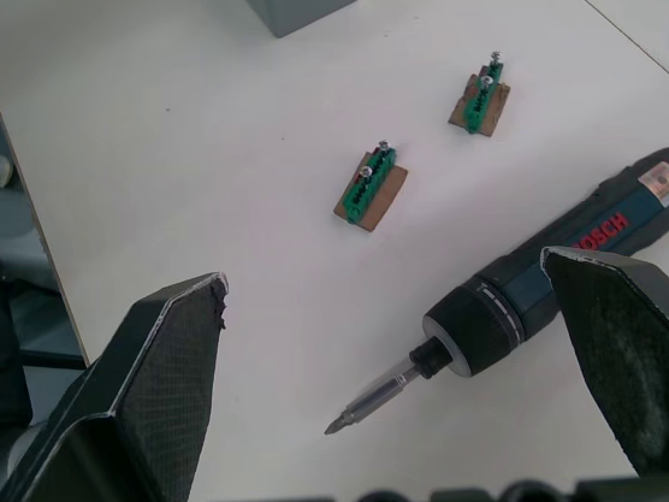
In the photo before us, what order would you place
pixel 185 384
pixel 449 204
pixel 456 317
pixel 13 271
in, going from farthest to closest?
pixel 13 271 > pixel 449 204 > pixel 456 317 > pixel 185 384

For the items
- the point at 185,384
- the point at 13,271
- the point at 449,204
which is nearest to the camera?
the point at 185,384

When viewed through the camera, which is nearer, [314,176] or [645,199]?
[645,199]

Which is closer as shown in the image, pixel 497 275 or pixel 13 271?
pixel 497 275

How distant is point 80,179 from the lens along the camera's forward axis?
29.5 centimetres

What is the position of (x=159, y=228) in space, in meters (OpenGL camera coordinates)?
(-0.101, 0.013, -0.275)

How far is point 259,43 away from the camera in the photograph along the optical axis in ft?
1.072

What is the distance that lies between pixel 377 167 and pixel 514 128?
3.54 inches

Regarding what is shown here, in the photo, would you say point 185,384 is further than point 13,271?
No

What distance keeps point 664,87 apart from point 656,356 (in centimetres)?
29.1

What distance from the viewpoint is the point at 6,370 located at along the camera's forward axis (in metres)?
0.385

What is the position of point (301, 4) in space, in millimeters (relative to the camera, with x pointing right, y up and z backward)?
(-22, 163, -311)

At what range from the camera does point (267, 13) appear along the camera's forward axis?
313 mm

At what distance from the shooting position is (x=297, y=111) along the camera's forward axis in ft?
0.982

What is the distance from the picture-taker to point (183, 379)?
0.256 ft

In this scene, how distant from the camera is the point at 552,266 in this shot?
0.099 meters

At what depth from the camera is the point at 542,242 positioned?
211 mm

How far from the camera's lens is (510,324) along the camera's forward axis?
0.634 ft

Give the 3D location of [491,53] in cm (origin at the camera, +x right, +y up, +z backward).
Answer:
(10.3, 12.9, -30.3)

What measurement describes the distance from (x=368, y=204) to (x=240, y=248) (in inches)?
2.98

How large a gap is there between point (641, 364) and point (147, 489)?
0.075 meters

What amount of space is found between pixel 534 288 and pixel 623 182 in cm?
7.6

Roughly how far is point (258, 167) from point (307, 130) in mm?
39
